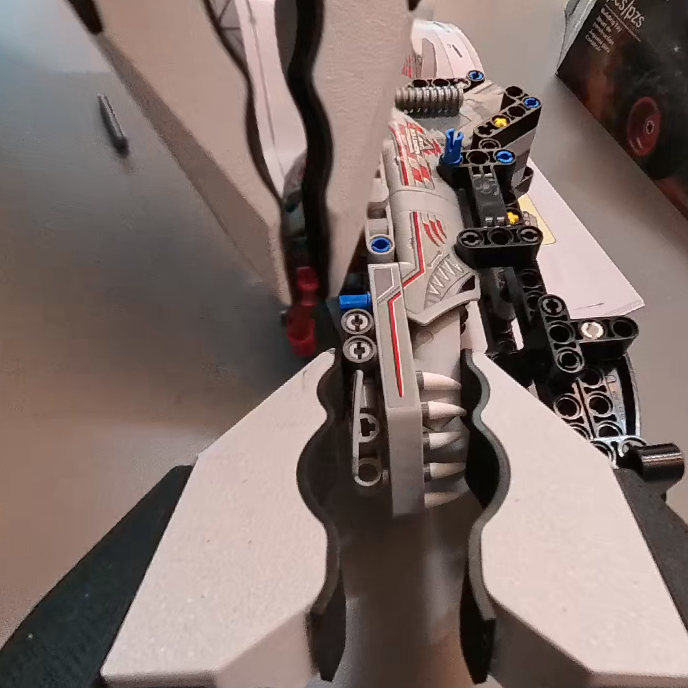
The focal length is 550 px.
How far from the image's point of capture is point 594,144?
12.11 inches

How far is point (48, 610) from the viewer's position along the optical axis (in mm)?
70

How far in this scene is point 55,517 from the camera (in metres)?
0.145

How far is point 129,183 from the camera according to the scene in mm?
212

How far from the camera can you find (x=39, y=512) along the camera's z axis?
14.5 cm

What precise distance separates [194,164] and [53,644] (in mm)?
93

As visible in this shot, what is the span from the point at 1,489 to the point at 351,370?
0.310ft

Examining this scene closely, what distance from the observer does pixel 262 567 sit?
74 millimetres

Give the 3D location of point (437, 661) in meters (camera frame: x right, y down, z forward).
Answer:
(0.027, 0.089, 0.142)

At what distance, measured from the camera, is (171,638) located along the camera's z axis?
0.065m

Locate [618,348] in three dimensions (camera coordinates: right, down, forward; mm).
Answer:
(68, 2, 128)

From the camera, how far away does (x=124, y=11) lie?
0.109 meters

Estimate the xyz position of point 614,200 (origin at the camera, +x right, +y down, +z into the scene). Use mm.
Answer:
(143, -73, 283)

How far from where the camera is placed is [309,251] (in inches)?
5.72
